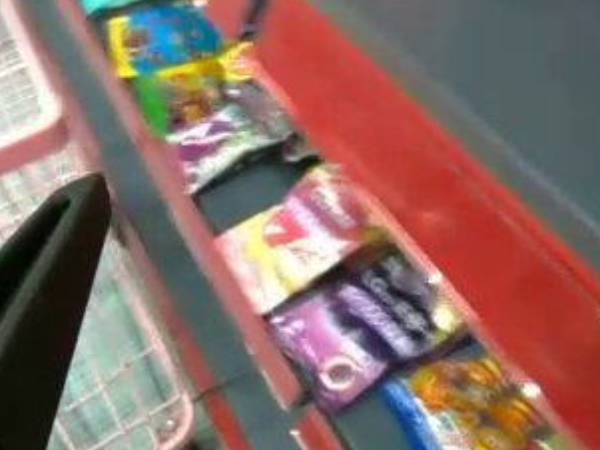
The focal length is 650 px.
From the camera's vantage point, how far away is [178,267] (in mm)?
1189

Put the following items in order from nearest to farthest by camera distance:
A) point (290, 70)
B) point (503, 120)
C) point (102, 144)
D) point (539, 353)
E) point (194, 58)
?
point (539, 353) → point (503, 120) → point (290, 70) → point (194, 58) → point (102, 144)

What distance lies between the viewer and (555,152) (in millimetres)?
215

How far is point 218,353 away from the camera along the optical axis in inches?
42.79

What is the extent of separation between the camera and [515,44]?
0.834 feet

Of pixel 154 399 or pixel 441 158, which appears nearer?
pixel 441 158

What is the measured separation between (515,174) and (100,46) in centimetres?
82.1

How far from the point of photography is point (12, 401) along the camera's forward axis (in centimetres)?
8.8

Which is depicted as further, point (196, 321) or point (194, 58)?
point (196, 321)

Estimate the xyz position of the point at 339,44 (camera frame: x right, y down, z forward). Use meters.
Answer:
(0.016, -0.070, 0.256)

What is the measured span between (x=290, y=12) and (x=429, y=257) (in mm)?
126

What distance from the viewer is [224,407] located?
1038mm

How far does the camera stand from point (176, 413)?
1.050m

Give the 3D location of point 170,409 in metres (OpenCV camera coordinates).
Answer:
(-0.203, 0.294, 1.055)

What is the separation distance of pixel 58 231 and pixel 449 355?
0.544 meters

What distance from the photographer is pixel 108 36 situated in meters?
0.919

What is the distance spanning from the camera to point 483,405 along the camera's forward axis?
0.558 metres

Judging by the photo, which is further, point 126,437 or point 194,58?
point 126,437

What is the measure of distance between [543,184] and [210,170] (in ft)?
1.933

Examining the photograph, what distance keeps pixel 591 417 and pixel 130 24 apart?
855 mm

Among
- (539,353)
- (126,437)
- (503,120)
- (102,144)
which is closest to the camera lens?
(539,353)

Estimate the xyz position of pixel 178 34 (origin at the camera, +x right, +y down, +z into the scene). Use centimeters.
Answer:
(-16.4, -26.0, 90.6)

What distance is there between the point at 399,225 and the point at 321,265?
1.432 feet
